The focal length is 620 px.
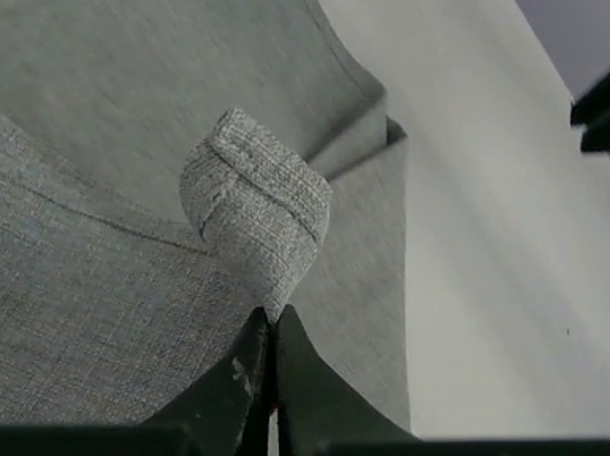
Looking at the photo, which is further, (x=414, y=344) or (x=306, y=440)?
(x=414, y=344)

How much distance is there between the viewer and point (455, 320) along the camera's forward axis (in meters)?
0.377

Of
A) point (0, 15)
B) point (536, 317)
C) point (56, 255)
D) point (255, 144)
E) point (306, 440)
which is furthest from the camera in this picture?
point (536, 317)

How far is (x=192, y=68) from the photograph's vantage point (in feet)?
0.994

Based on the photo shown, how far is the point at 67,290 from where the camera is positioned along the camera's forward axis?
0.205 metres

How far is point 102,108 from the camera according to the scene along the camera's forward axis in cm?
26.0

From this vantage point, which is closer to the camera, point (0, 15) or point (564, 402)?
point (0, 15)

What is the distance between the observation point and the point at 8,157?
0.687ft

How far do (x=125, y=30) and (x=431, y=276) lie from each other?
219 mm

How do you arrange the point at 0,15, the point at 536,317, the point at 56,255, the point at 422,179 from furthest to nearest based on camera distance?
the point at 536,317
the point at 422,179
the point at 0,15
the point at 56,255

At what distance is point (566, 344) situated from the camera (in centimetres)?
45.7

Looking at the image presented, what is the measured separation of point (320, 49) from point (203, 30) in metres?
0.086

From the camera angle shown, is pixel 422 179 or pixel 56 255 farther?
pixel 422 179

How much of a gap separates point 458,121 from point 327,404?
40.0 cm

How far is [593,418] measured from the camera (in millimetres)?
448

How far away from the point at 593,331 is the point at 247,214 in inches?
16.81

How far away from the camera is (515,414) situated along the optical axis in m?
0.387

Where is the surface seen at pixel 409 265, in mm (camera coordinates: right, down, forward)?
(61, 22, 365)

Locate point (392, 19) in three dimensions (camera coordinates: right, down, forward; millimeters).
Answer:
(61, -148, 447)

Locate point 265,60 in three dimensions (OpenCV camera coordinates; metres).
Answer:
(-0.022, -0.091, 0.340)

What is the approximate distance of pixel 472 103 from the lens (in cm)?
48.4

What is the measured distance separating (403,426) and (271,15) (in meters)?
0.237

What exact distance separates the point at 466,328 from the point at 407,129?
0.134 meters
